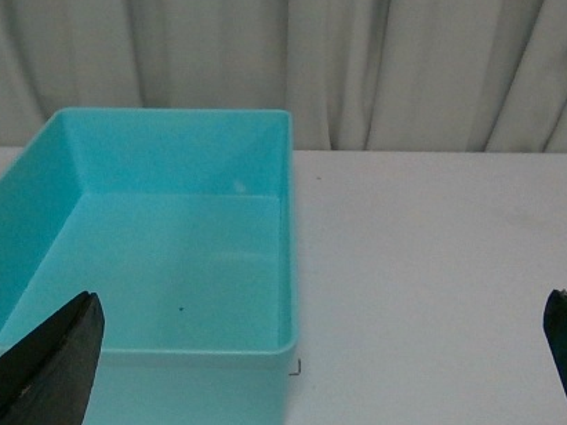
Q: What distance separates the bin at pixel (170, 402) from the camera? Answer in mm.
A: 319 mm.
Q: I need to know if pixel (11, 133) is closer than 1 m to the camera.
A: Yes.
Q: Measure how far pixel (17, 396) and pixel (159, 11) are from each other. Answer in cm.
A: 56.2 cm.
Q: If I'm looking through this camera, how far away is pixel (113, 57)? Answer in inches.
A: 22.9 in.
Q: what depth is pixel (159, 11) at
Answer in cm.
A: 57.3 cm.
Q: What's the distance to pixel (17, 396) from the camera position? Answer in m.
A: 0.073 m.
